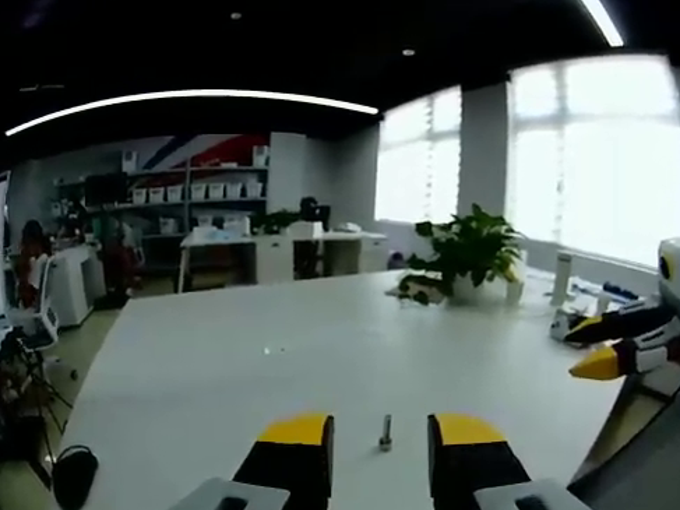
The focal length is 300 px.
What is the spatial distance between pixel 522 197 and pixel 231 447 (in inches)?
108.55

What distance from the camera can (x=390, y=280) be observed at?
133.9cm

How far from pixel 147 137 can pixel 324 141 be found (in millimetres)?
3658

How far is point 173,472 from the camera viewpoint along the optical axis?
26.2 cm

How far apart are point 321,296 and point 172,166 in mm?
5133

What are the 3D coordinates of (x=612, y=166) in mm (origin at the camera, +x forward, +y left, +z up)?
(1470, -2035, 768)

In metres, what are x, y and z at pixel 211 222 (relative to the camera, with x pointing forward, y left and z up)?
(5.034, 2.352, 0.622)

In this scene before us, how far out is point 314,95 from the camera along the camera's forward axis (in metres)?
4.05

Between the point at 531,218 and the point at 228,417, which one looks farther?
the point at 531,218

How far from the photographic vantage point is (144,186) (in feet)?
14.77

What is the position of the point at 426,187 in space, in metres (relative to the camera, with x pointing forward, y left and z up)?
(3.509, -1.055, 0.850)

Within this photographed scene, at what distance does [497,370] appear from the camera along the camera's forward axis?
0.53 m

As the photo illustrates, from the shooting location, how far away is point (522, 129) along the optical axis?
7.160 feet

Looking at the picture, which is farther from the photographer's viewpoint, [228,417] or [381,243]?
[381,243]

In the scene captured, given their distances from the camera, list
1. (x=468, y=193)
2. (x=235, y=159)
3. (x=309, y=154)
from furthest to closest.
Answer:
(x=309, y=154), (x=235, y=159), (x=468, y=193)

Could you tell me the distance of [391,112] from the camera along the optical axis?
4.11 m

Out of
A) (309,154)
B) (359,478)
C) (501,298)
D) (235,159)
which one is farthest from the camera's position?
(309,154)

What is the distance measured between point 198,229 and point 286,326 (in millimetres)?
2836

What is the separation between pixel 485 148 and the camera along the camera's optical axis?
251.8 centimetres

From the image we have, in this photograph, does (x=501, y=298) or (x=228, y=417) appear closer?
(x=228, y=417)

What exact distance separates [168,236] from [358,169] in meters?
3.59

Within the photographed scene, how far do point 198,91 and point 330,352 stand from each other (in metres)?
4.23

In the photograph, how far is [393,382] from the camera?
51.3 centimetres
